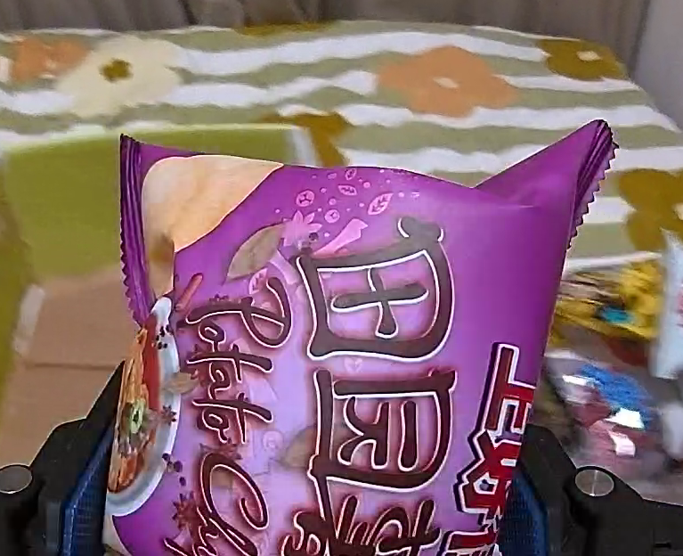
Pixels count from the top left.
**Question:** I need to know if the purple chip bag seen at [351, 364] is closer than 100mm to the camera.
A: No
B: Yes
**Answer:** B: Yes

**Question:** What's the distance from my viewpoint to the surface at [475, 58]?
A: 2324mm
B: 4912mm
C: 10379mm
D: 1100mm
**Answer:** D: 1100mm

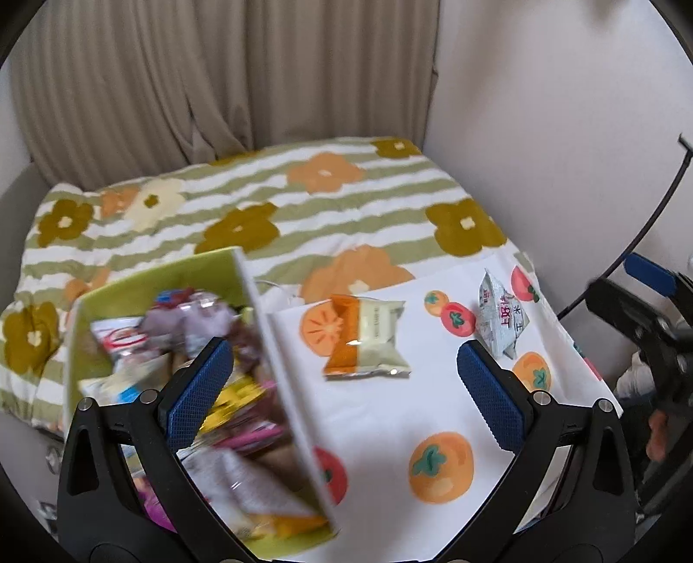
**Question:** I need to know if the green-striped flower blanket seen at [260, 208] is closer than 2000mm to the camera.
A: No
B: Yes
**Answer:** B: Yes

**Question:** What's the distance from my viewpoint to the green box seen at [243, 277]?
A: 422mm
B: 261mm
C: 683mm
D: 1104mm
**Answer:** B: 261mm

